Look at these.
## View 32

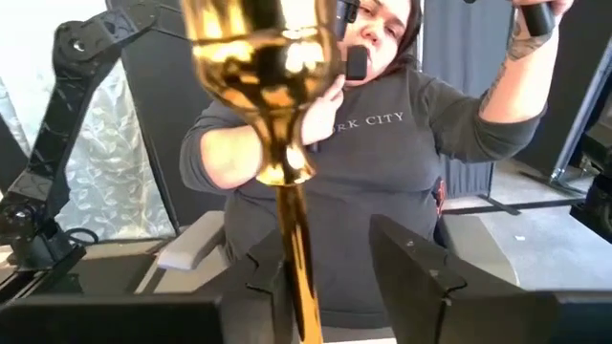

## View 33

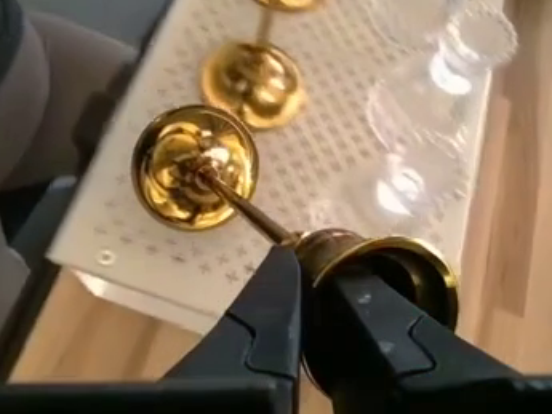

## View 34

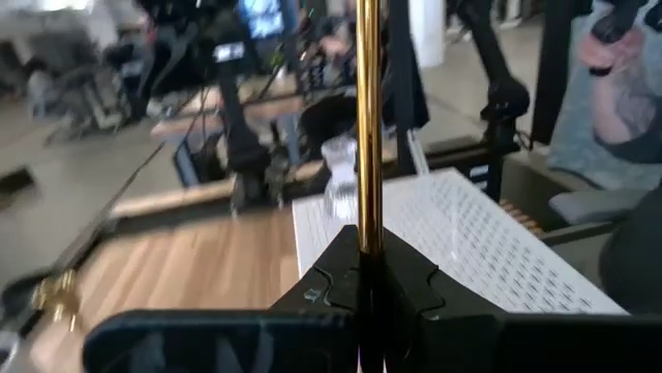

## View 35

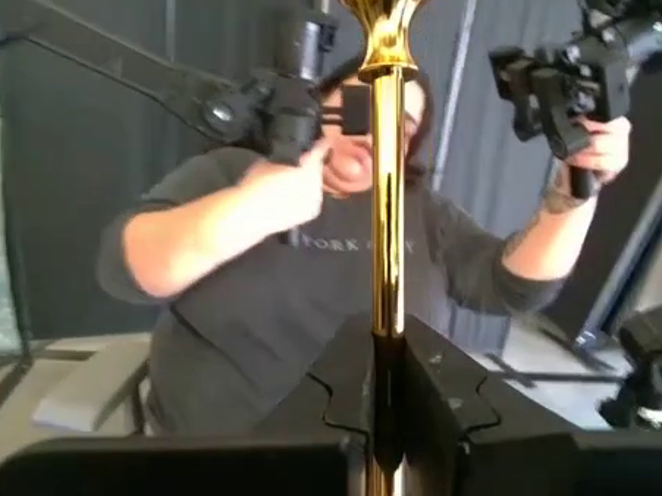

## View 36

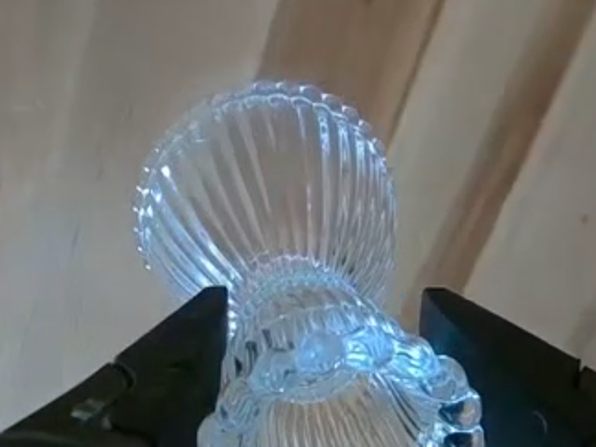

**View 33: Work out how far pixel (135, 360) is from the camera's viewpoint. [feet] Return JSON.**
{"estimate_ft": 1.4}

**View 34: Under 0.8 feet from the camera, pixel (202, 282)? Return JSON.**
{"estimate": false}

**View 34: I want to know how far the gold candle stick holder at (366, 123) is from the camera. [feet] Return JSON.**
{"estimate_ft": 0.3}

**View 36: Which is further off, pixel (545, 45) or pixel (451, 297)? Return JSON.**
{"estimate": "pixel (545, 45)"}

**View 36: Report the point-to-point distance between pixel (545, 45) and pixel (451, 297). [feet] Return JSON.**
{"estimate_ft": 0.4}

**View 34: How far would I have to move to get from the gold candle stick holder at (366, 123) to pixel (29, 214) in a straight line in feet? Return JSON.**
{"estimate_ft": 14.3}

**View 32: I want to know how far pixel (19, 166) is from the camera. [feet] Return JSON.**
{"estimate_ft": 6.3}

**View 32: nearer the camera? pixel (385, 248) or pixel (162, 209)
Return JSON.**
{"estimate": "pixel (385, 248)"}

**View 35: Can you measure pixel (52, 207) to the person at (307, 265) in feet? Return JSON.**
{"estimate_ft": 5.1}

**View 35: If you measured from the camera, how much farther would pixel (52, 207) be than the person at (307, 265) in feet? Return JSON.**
{"estimate_ft": 3.8}

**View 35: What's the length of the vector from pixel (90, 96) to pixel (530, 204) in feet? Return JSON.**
{"estimate_ft": 6.1}

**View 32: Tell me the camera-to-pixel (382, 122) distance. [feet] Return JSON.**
{"estimate_ft": 2.1}

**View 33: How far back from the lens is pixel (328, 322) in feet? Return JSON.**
{"estimate_ft": 0.3}

